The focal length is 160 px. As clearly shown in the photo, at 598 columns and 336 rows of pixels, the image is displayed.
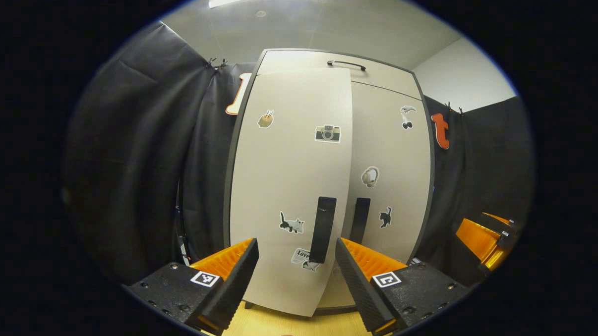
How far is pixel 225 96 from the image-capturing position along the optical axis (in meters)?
0.765

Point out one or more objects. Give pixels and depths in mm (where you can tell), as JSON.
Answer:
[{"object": "thin bar handle", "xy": [346, 65], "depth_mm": 368}, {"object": "light wooden table", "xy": [288, 330]}]

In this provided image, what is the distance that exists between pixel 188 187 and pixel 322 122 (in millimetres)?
761

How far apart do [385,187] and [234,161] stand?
0.337 meters

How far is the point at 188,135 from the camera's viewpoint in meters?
0.667

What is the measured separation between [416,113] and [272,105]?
388 mm

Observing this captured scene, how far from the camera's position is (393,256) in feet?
0.947

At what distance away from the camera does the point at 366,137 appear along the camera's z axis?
33.9cm

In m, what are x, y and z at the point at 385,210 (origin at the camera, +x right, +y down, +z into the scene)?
(0.198, 0.111, 0.313)

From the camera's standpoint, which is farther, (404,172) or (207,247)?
(207,247)

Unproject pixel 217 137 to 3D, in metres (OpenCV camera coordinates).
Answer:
(-0.429, -0.189, 0.749)

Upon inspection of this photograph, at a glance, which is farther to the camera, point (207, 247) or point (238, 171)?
point (207, 247)

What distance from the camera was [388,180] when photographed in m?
0.322

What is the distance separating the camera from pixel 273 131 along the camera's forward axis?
28.8 cm

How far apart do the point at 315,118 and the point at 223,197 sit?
694mm

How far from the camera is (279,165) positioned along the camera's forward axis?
0.910 ft

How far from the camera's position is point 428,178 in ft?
1.011
